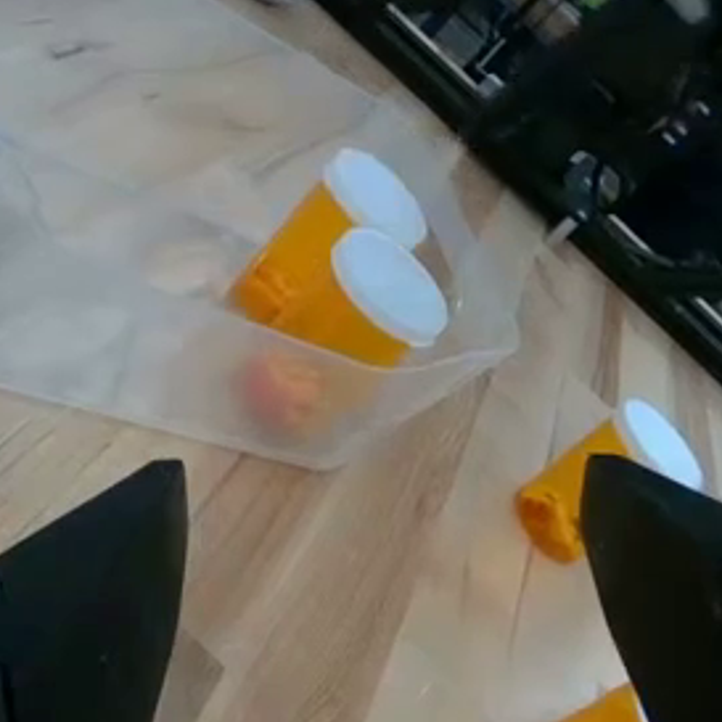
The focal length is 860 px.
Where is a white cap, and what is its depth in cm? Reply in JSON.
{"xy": [390, 284], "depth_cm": 27.9}
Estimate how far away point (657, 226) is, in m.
0.719
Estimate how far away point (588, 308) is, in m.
0.629
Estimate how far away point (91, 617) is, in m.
0.074
